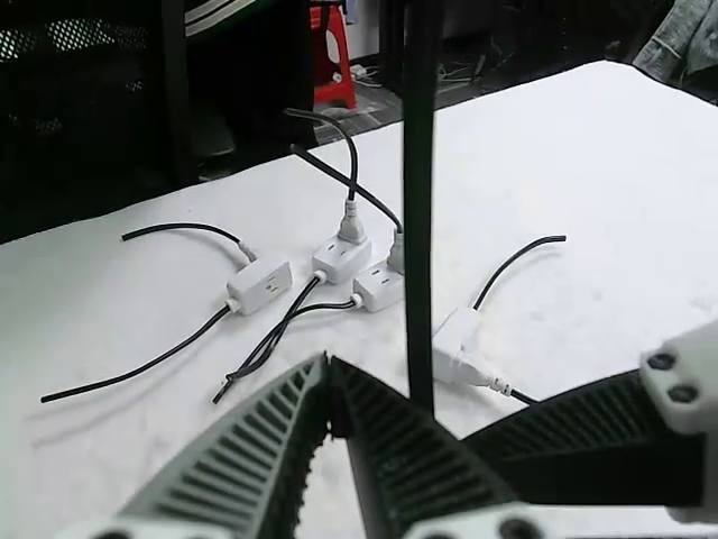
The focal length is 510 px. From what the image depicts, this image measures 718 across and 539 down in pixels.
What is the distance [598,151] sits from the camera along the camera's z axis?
49.7cm

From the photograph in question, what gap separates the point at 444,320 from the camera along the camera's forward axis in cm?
33.6

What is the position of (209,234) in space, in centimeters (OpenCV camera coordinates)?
(-11.1, -2.3, 40.6)

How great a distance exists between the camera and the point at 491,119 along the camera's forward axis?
1.767 ft

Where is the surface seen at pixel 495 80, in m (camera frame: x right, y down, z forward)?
(0.541, -0.677, 1.897)

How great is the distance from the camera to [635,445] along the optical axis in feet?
0.340

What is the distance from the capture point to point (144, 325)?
34.4 centimetres

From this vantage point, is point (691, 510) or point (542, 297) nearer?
point (691, 510)

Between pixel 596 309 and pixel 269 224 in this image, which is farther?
pixel 269 224

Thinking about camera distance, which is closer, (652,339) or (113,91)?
(652,339)

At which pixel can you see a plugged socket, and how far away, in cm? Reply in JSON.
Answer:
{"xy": [339, 258], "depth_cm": 36.6}

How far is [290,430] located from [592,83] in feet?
2.040

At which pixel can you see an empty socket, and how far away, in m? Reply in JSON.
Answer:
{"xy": [259, 284], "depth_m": 0.348}

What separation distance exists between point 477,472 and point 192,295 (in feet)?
0.991

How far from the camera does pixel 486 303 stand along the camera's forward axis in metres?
0.365

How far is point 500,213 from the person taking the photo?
434 millimetres

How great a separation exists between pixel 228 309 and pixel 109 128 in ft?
0.940

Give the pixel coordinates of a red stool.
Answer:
(344,70)

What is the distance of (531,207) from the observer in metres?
0.439

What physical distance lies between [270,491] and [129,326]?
29.3 centimetres
